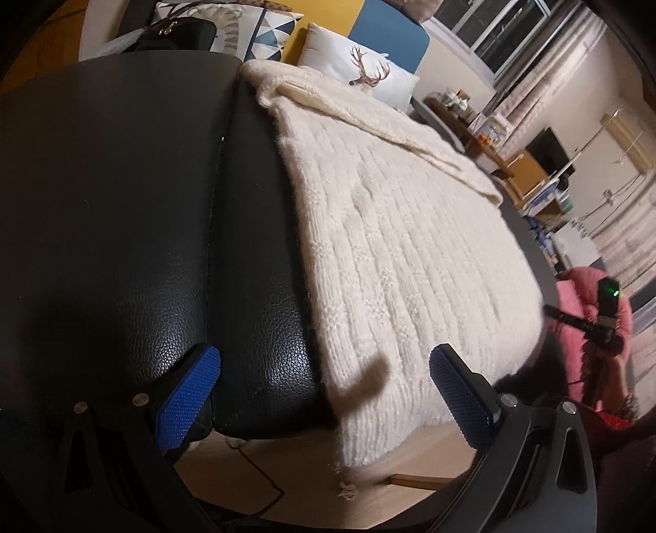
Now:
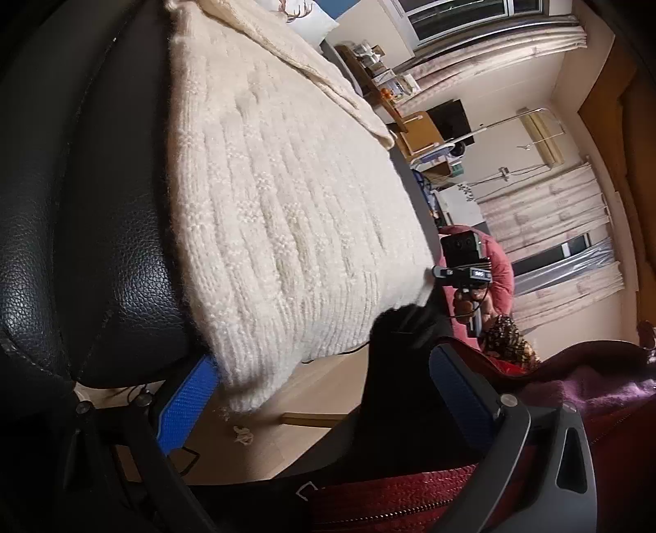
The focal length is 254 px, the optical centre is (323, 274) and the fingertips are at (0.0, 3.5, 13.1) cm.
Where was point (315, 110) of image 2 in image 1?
[425, 188]
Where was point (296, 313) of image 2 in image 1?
[414, 390]
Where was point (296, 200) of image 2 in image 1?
[417, 291]
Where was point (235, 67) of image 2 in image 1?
[344, 163]
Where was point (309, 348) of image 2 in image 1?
[424, 418]
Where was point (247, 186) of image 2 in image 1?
[373, 285]
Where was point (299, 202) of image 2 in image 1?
[419, 292]
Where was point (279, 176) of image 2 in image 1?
[400, 270]
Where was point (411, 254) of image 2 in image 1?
[527, 318]
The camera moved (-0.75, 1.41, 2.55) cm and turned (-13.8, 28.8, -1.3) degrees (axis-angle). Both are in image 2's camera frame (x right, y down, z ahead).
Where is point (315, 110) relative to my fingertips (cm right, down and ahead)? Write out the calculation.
In image 1: (425, 188)
Lens distortion: too large to triangulate
Estimated depth ≈ 22.3 cm
Right of the camera ≈ -0.7 cm
Down from the camera ≈ -16.9 cm
Offset = (right, down, depth) − fingertips = (-0.7, -16.9, 22.3) − (0.0, 3.5, 13.1) = (-0.7, -20.4, 9.2) cm
Would the fingertips close on that exact spot? no
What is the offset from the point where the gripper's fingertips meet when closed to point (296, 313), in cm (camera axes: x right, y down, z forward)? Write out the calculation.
In image 1: (414, 390)
Lens distortion: too large to triangulate
Estimated depth ≈ 12.2 cm
Right of the camera = (x − centre x) × depth ÷ focal length = (296 − 323) × 12.2 ÷ 254 = -1.3 cm
Down from the camera = (y − centre y) × depth ÷ focal length = (313 − 274) × 12.2 ÷ 254 = 1.9 cm
Offset = (right, down, depth) − fingertips = (-1.3, 1.9, 12.2) − (0.0, 3.5, 13.1) = (-1.3, -1.6, -0.9) cm
Would the fingertips close on that exact spot? maybe
